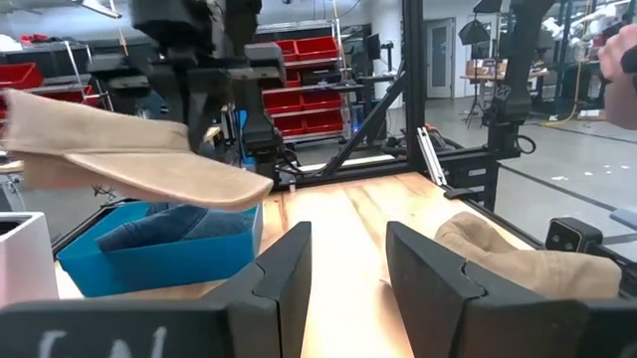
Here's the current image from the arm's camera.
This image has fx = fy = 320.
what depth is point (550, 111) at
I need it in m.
4.94 m
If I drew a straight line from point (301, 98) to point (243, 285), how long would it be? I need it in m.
4.97 m
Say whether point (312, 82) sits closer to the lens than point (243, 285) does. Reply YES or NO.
NO
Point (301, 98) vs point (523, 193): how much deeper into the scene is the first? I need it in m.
1.94 m
